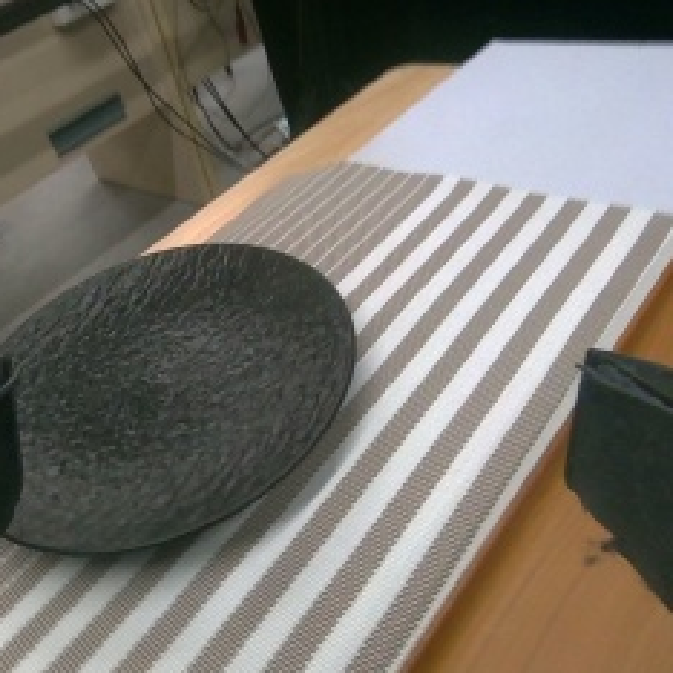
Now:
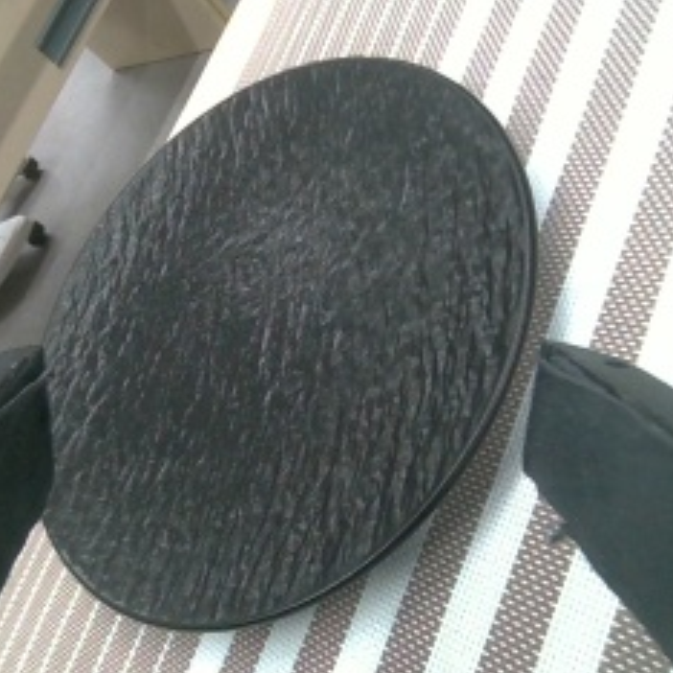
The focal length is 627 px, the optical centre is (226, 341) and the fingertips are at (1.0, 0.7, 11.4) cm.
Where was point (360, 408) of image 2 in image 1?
[215, 453]
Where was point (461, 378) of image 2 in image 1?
[280, 448]
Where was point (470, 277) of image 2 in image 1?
[306, 399]
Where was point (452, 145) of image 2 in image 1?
[325, 327]
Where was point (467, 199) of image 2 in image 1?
[321, 358]
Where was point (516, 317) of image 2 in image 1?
[321, 424]
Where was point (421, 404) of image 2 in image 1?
[251, 456]
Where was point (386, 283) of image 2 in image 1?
[258, 390]
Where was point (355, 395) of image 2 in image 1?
[214, 445]
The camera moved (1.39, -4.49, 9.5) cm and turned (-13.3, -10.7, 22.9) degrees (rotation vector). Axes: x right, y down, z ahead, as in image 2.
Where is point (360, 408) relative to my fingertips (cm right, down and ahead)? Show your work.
Same point in image 1: (215, 453)
Lens distortion: small
Corrected for the turn = (215, 453) rotated by (13.3, 10.7, -22.9) degrees = (346, 282)
Disparity in y = 282 - 408 = -126 px
Pixels from centre = 282 - 341 = -59 px
Depth = (focal length * move down - pixels from centre * move ahead) / disparity = (627 * (-4.49) - (-59) * 9.5) / (-126) = (-2815.23 - (-560.5)) / (-126) = -2254.73 / (-126) = 17.9 cm
Right of the camera = (x - centre x) * depth / focal length = (360 - 226) * 17.9 / 627 = 3.8 cm
Down from the camera = (y - centre y) * depth / focal length = (408 - 341) * 17.9 / 627 = 1.9 cm
From the fingertips = (right, down, depth) - fingertips = (3.8, 1.9, 17.9) - (1.0, 0.7, 11.4) = (2.8, 1.2, 6.5) cm
Would the fingertips close on that exact spot? no
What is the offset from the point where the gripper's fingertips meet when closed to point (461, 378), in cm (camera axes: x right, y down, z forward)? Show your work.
Same point in image 1: (280, 448)
Lens distortion: small
Corrected for the turn = (280, 448) rotated by (13.3, 10.7, -22.9) degrees = (408, 252)
Disparity in y = 252 - 378 = -126 px
Pixels from centre = 252 - 341 = -89 px
Depth = (focal length * move down - pixels from centre * move ahead) / disparity = (627 * (-4.49) - (-89) * 9.5) / (-126) = (-2815.23 - (-845.5)) / (-126) = -1969.73 / (-126) = 15.6 cm
Right of the camera = (x - centre x) * depth / focal length = (461 - 226) * 15.6 / 627 = 5.8 cm
Down from the camera = (y - centre y) * depth / focal length = (378 - 341) * 15.6 / 627 = 0.9 cm
From the fingertips = (right, down, depth) - fingertips = (5.8, 0.9, 15.6) - (1.0, 0.7, 11.4) = (4.8, 0.2, 4.2) cm
Would the fingertips close on that exact spot? no
